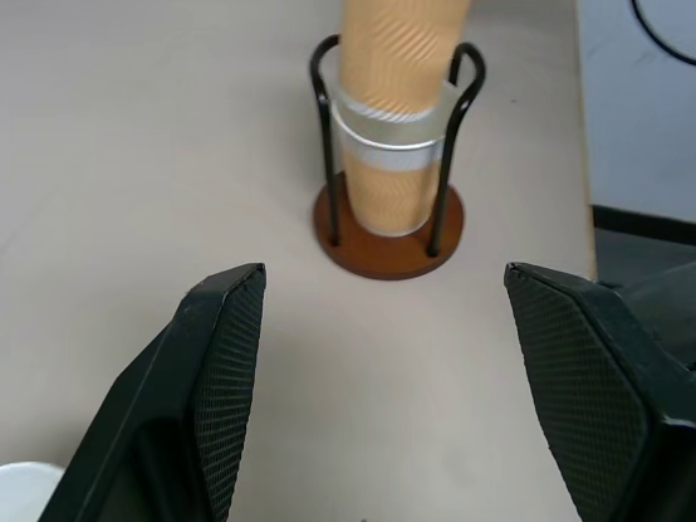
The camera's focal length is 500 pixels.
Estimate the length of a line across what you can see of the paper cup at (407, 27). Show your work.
True size ≈ 5.2 cm
Edges: (343, 22), (459, 32)
Apparent size = √((459 - 343)² + (32 - 22)²) = 116 px
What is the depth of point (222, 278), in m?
0.092
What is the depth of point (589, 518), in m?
0.071
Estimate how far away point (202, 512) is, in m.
0.068
